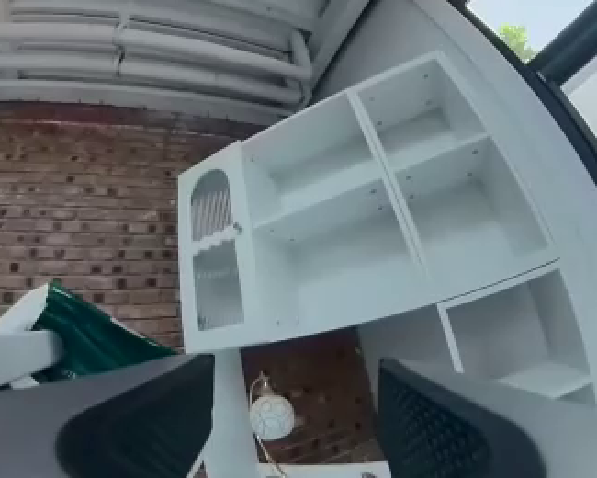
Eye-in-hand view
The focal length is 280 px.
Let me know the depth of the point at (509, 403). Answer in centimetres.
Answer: 5.0 cm
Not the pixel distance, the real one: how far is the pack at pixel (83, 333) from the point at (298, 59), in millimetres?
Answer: 1563 mm
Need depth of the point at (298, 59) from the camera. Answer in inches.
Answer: 52.1 in
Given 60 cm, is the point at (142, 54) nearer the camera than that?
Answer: no
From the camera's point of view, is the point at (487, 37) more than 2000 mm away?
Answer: no
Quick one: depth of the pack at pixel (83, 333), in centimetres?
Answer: 15.5 cm
